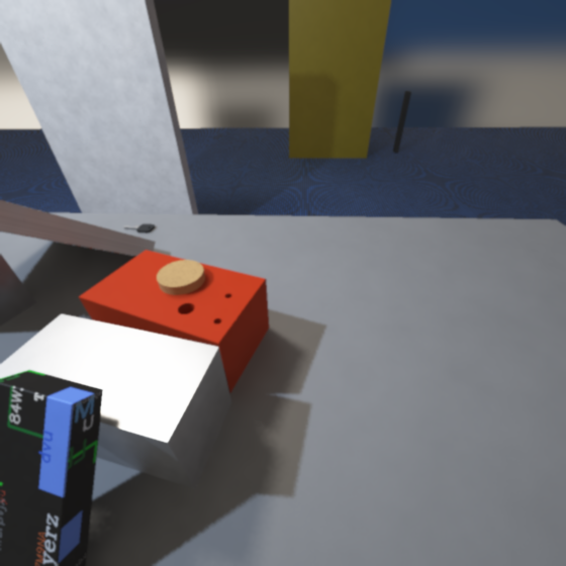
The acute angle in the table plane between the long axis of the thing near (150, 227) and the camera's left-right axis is 9 deg.
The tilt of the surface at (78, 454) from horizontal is 90 deg.
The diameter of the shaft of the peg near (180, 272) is 0.038 meters.
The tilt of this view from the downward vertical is 51 deg.
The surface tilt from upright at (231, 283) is 90 deg.
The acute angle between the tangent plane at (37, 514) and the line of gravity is 36 deg.
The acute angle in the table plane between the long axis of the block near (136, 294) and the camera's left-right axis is 22 deg.
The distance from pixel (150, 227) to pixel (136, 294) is 0.252 meters.
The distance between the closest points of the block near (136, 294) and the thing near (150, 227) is 0.162 meters.
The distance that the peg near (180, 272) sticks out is 0.008 meters.
